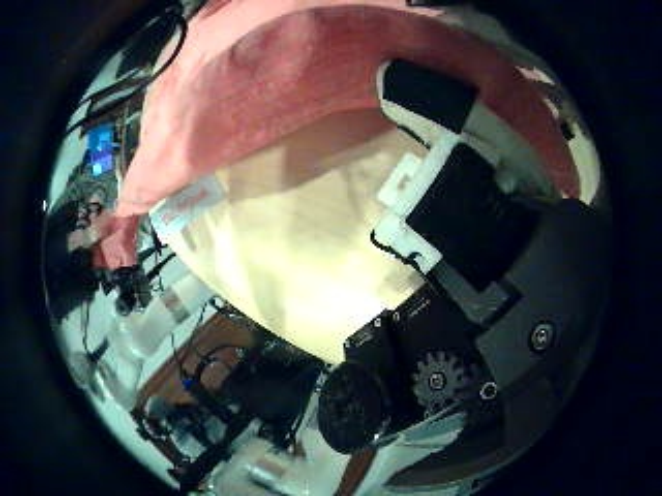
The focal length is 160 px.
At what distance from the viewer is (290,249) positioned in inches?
5.53

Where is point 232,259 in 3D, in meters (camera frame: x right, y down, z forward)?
(-0.128, 0.021, 0.196)

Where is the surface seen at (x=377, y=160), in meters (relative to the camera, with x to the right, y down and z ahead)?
(0.030, -0.049, 0.081)

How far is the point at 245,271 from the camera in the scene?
19.6 centimetres

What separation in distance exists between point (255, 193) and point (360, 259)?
0.106 m

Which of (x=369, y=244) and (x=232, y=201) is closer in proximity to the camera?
(x=369, y=244)

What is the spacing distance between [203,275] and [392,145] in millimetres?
407

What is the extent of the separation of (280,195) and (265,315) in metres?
0.206

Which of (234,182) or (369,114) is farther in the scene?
(234,182)

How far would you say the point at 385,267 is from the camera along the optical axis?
4.38 inches

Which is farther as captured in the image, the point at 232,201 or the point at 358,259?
the point at 232,201

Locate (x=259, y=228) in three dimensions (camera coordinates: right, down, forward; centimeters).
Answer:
(-6.4, -1.5, 14.5)

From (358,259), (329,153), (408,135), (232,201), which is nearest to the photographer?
(408,135)

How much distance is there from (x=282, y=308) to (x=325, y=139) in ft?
0.660

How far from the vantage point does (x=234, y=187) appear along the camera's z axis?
0.134m

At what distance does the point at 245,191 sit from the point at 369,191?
11.0 centimetres

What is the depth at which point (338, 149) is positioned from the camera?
0.087 m

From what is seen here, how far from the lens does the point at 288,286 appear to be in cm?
16.8

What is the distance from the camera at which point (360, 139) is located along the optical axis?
0.079 m

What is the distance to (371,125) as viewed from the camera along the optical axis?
7.3cm

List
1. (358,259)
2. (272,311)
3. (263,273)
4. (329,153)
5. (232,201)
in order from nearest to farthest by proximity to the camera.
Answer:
(329,153), (358,259), (232,201), (263,273), (272,311)

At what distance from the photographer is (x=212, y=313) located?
136.1 cm

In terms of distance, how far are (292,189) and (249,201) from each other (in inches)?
2.06
